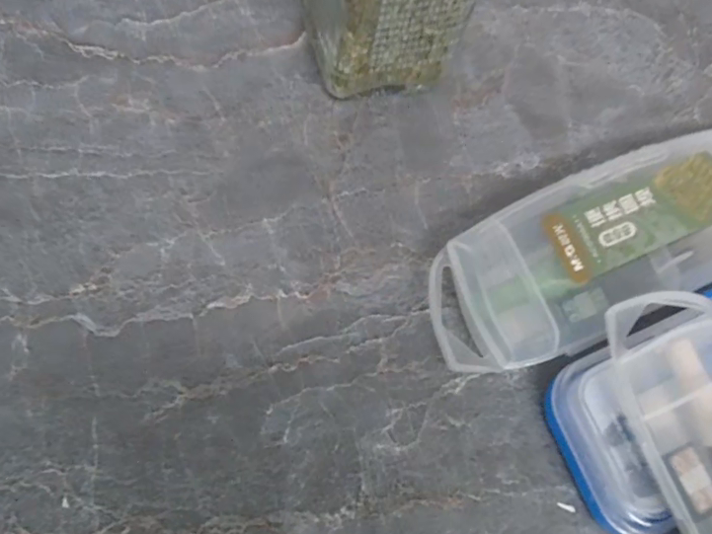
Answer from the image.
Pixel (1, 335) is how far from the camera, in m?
0.176
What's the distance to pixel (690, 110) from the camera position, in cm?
25.1
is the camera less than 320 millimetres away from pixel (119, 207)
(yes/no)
Yes.
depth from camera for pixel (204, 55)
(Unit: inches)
8.7
